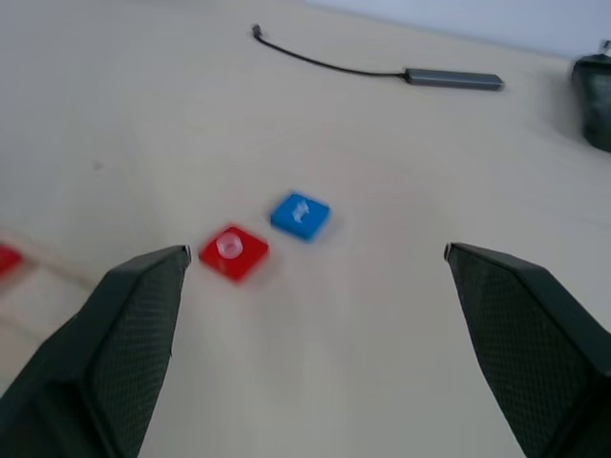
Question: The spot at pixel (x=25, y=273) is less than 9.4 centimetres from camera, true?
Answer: no

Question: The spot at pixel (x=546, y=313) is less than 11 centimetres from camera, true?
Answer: yes

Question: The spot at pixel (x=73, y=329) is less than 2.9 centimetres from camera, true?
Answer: no

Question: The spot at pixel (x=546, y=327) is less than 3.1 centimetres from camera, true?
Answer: no

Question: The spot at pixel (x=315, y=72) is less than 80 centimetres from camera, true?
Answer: yes

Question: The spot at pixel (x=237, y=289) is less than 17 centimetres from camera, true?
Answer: no

